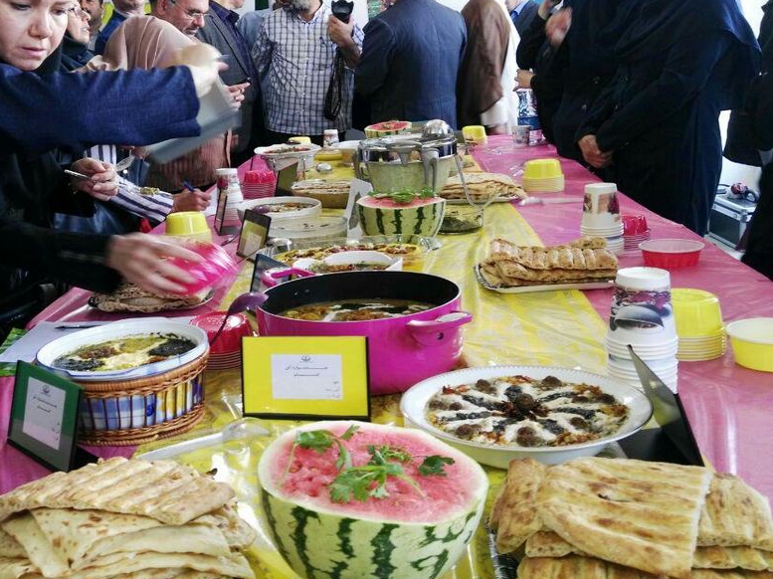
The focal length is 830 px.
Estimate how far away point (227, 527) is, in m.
0.809
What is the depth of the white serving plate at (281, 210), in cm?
261.1
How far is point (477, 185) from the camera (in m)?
2.854
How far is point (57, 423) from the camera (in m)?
1.146
